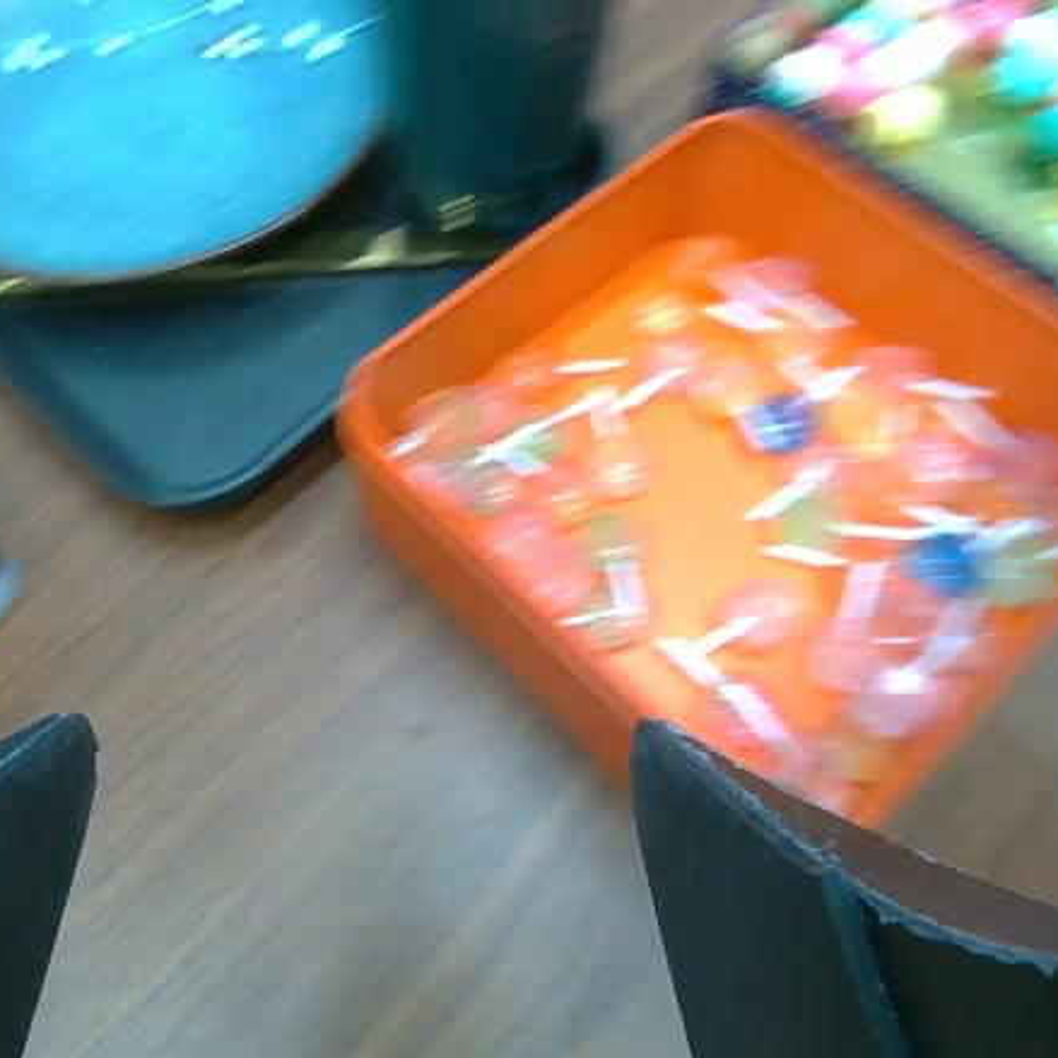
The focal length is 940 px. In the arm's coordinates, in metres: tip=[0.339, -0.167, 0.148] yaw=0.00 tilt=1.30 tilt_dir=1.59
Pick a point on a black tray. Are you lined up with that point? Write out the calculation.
Black tray: at (186, 396)
Going straight down, the gripper lands at: (416, 879)
Gap right in the image ≈ -0.082 m
Gap up in the image ≈ 0.168 m
Image right, in the arm's axes = (cos(yaw), sin(yaw)) = (cos(0.00), sin(0.00)) = (1.000, 0.000)
Image up, in the arm's axes = (-sin(yaw), cos(yaw)) = (0.000, 1.000)
Move = gap right * image right + gap up * image up = -0.082 * (1.000, 0.000) + 0.168 * (0.000, 1.000) = (-0.082, 0.168) m
Target = tip + move = (0.339, -0.167) + (-0.082, 0.168) = (0.257, 0.001) m
Distance to move = sqrt((-0.082)^2 + 0.168^2) = 0.187 m
Lined up (within 0.02 m)? 0.187 >= 0.02, so no
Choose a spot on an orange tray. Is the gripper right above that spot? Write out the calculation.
Orange tray: at (738, 174)
Going straight down, the gripper lands at: (416, 879)
Gap right in the image ≈ 0.117 m
Gap up in the image ≈ 0.232 m
Image right, in the arm's axes = (cos(yaw), sin(yaw)) = (cos(0.00), sin(0.00)) = (1.000, 0.000)
Image up, in the arm's axes = (-sin(yaw), cos(yaw)) = (0.000, 1.000)
Move = gap right * image right + gap up * image up = 0.117 * (1.000, 0.000) + 0.232 * (0.000, 1.000) = (0.117, 0.232) m
Target = tip + move = (0.339, -0.167) + (0.117, 0.232) = (0.456, 0.065) m
Distance to move = sqrt(0.117^2 + 0.232^2) = 0.260 m
Lined up (within 0.02 m)? 0.260 >= 0.02, so no
